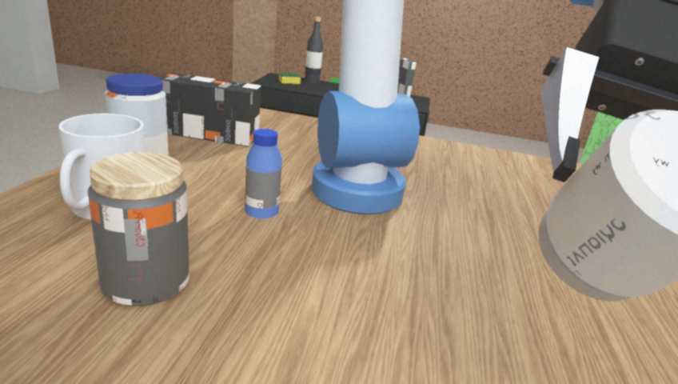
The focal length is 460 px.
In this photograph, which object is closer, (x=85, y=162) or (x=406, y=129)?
(x=85, y=162)

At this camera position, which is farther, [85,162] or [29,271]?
[85,162]

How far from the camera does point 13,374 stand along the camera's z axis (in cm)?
34.0

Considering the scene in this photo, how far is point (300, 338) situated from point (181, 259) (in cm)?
13.1

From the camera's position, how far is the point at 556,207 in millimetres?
270

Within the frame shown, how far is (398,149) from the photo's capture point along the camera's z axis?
2.035ft

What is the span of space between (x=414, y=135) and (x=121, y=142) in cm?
36.1

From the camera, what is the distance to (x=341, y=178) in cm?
65.1

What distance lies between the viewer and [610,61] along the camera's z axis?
294mm

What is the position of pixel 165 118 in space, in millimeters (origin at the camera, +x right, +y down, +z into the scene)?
(-250, -105, 662)

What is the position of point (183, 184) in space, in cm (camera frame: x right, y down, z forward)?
(-14.1, -0.7, 41.6)

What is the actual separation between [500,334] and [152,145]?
0.51 m

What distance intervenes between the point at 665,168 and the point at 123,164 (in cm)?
38.6

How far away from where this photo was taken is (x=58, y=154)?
2286 mm

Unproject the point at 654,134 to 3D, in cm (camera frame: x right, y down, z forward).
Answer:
(15.2, -2.8, 22.2)

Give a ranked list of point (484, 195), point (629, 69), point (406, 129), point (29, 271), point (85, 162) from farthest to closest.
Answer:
point (484, 195) → point (406, 129) → point (85, 162) → point (29, 271) → point (629, 69)

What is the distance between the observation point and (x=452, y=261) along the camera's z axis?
21.74 inches

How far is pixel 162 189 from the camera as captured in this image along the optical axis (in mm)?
382

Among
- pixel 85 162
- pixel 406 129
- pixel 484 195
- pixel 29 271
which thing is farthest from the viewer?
pixel 484 195

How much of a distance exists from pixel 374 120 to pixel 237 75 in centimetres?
221.1

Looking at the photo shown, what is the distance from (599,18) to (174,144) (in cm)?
65.9

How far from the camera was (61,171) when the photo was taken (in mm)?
482
